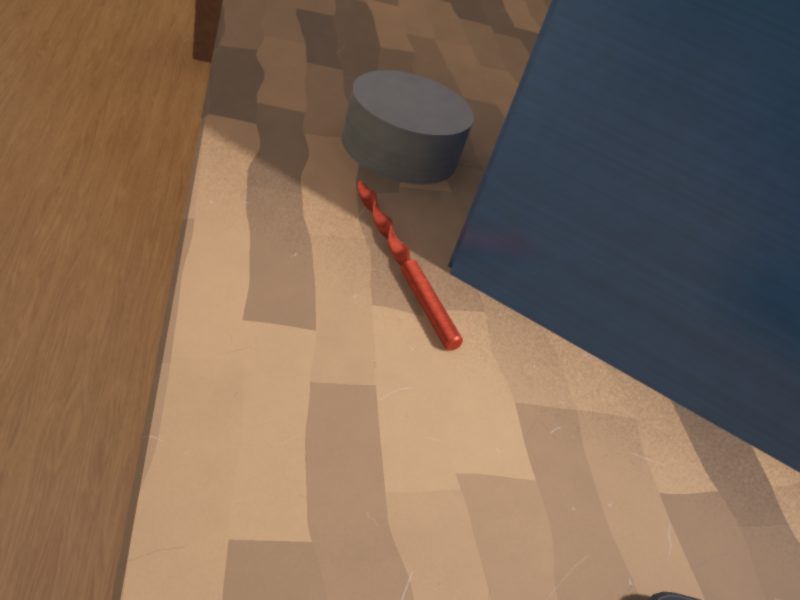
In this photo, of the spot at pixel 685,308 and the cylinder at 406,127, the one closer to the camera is the spot at pixel 685,308.
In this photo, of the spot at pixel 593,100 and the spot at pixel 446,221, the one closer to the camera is the spot at pixel 593,100.
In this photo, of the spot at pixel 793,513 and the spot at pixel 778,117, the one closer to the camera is the spot at pixel 778,117.
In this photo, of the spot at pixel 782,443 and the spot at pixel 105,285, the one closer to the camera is the spot at pixel 782,443.
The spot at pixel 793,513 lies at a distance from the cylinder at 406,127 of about 19.5 cm.
